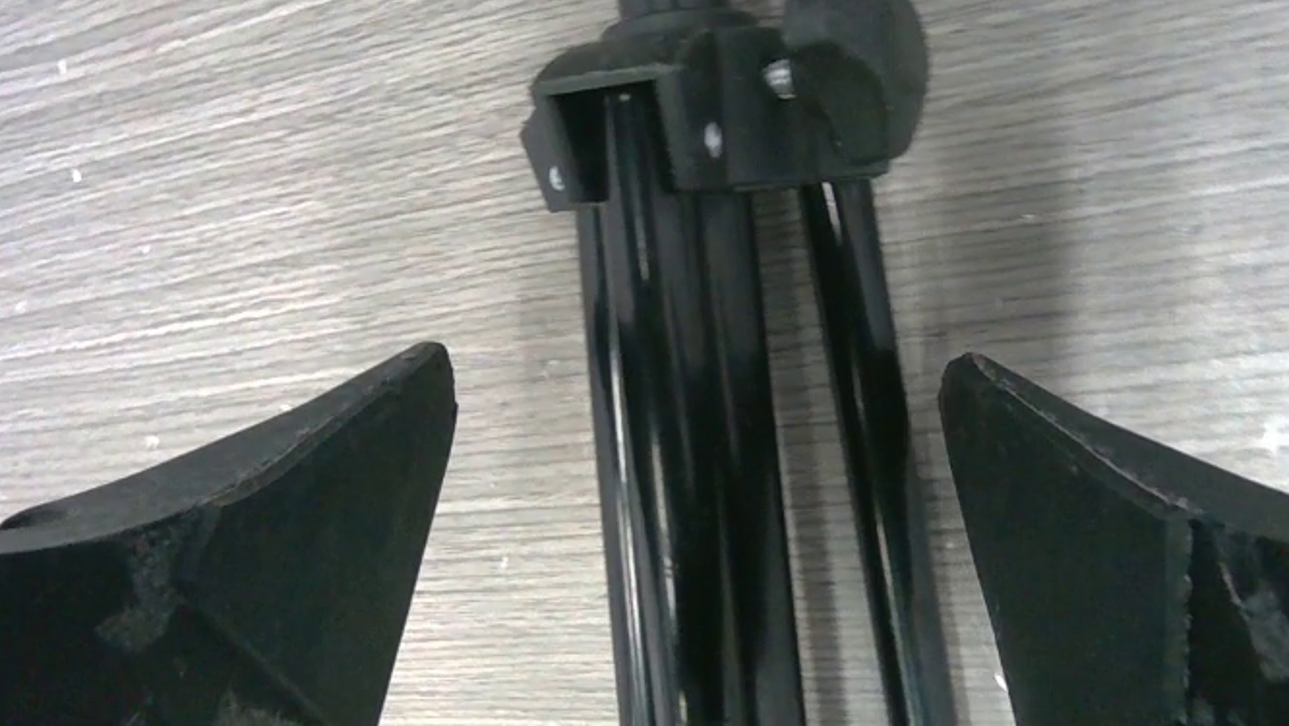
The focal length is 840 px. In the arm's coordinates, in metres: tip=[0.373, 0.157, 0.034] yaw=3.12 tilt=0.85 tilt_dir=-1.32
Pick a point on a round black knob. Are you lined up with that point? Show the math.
Round black knob: pixel (856, 39)
Spot straight below the gripper: (694, 373)
Error right in the image ≈ 0.032 m
Error up in the image ≈ 0.051 m
Image right, in the arm's axes = (cos(yaw), sin(yaw)) = (cos(3.12), sin(3.12)) = (-1.000, 0.022)
Image up, in the arm's axes = (-sin(yaw), cos(yaw)) = (-0.022, -1.000)
Move = error right × image right + error up × image up = 0.032 × (-1.000, 0.022) + 0.051 × (-0.022, -1.000) = (-0.033, -0.050) m
Target = tip + move = (0.373, 0.157) + (-0.033, -0.050) = (0.340, 0.107) m
Length of the move = √((-0.033)² + (-0.050)²) = 0.060 m
Lined up (within 0.02 m)? 0.060 ≥ 0.02, so no
